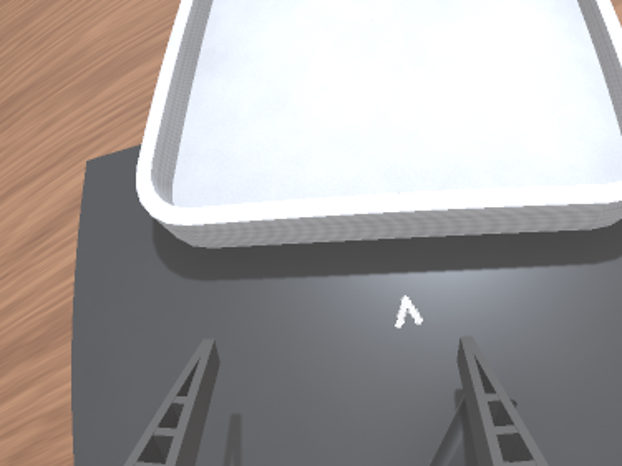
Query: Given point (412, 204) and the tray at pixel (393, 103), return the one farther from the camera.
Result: The tray at pixel (393, 103) is farther.
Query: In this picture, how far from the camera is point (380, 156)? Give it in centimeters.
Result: That's 16.4 cm.
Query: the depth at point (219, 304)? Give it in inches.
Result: Depth: 6.3 in.
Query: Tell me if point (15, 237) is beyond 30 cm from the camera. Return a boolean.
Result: false
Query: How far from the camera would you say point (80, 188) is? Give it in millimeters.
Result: 195 mm, roughly.
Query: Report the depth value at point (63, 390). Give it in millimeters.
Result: That's 162 mm.
